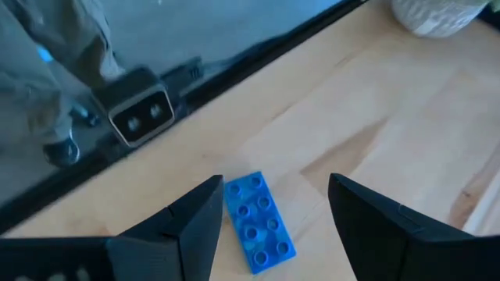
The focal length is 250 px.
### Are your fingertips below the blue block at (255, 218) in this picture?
no

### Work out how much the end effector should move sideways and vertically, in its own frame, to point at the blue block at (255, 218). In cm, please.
1.0 to the left and 5.6 down

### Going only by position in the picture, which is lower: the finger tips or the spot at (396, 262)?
the spot at (396, 262)

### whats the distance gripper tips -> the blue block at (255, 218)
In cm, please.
7.5

